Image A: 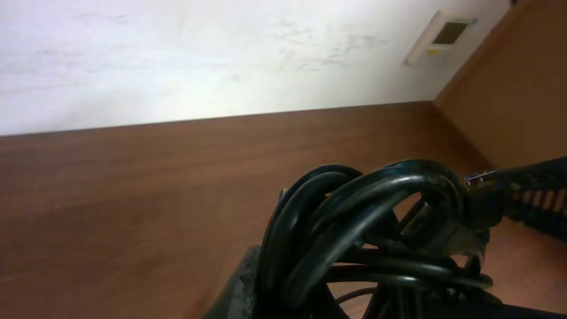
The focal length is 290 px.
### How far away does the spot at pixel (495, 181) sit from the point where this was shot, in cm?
17.2 cm

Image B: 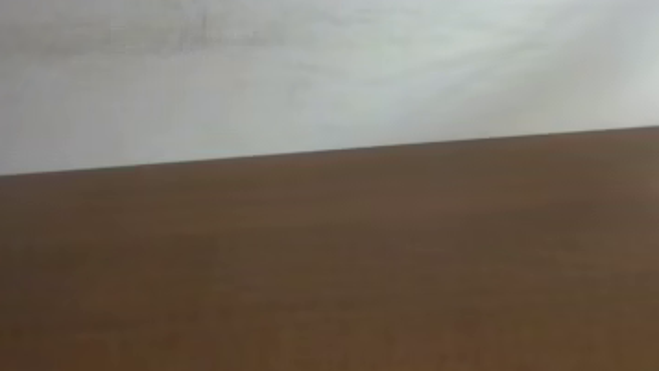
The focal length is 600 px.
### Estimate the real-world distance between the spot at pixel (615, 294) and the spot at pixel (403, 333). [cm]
14.3 cm

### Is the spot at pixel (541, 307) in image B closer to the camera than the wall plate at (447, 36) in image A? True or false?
true

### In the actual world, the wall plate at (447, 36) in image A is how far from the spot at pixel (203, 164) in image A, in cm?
60.8 cm

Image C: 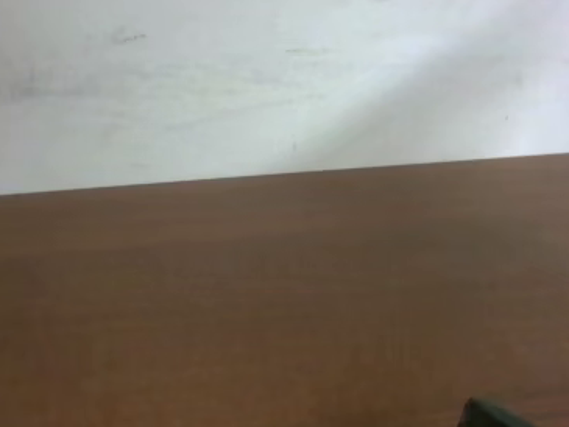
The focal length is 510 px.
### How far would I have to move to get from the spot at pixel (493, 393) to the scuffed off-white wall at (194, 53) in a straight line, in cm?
43.6 cm

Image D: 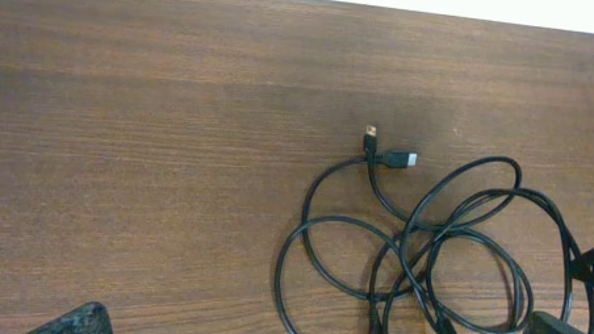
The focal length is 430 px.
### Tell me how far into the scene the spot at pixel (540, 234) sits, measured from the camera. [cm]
48.1 cm

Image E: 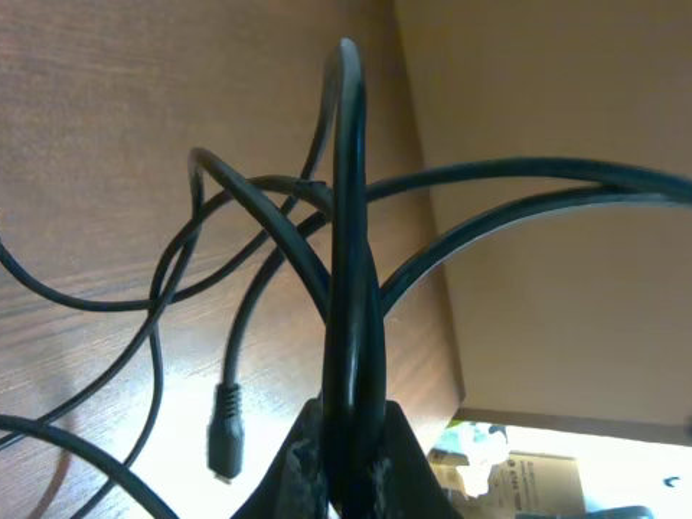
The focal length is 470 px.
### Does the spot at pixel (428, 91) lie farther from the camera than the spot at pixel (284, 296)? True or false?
true

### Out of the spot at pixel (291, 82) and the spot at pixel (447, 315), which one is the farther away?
the spot at pixel (447, 315)

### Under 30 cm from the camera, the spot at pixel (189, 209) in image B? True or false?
false

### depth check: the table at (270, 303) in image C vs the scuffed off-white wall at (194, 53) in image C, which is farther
the scuffed off-white wall

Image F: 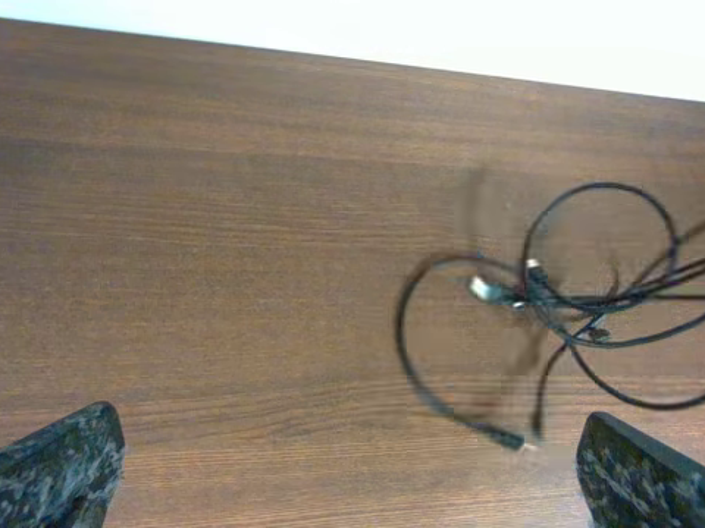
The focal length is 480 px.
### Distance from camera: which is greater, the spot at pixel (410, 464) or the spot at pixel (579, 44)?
the spot at pixel (579, 44)

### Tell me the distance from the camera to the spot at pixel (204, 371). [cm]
39.6 cm

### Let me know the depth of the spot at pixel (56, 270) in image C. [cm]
43.9 cm

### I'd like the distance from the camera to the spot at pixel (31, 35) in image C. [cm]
51.7 cm

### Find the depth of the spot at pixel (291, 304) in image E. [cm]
51.0 cm

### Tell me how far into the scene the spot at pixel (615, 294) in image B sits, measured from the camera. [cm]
36.6 cm

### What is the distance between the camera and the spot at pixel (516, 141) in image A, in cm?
70.8 cm

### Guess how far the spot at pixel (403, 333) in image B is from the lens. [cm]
36.6 cm

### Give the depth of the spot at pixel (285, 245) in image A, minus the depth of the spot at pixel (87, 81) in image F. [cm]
-40.1 cm

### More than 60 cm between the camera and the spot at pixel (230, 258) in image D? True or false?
false

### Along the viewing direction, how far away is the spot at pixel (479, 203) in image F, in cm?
52.5 cm

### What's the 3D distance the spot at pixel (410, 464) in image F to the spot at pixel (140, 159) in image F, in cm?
37.5 cm

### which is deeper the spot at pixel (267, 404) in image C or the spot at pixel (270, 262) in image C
the spot at pixel (270, 262) in image C

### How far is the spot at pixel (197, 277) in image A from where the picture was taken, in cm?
39.3 cm

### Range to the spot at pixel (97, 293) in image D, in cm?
38.2 cm

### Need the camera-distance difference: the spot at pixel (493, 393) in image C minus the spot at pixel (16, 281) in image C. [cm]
-9.6 cm

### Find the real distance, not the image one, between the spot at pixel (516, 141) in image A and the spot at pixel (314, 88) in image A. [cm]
53.1 cm

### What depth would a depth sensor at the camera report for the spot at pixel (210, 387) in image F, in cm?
39.2 cm

